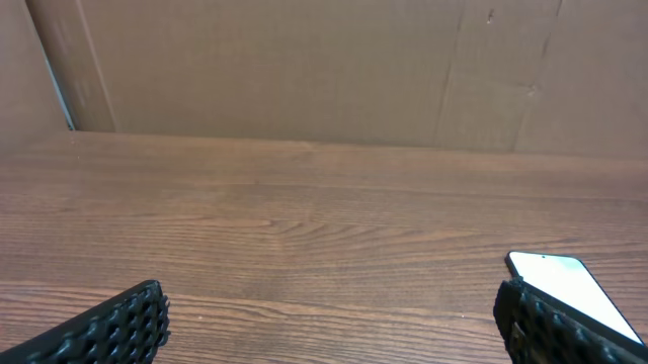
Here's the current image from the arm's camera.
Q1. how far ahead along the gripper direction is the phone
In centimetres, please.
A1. 18.4 cm

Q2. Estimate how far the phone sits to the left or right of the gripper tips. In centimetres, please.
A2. Right by 23.4 cm

